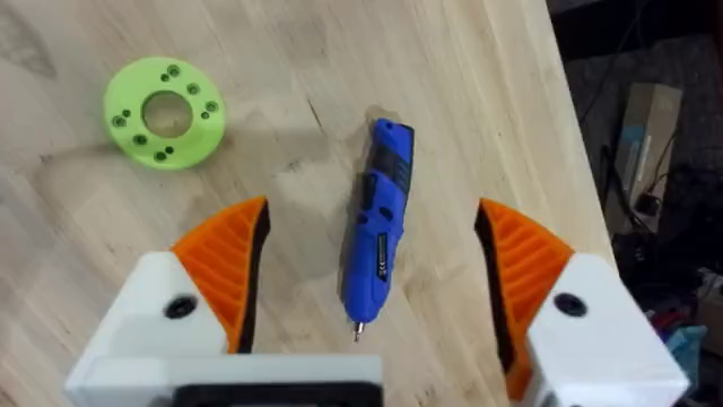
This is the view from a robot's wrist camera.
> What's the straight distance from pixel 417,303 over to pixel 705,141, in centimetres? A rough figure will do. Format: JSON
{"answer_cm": 210}
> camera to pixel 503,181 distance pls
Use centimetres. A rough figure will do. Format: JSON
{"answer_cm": 52}
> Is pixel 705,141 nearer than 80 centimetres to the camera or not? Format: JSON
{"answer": false}
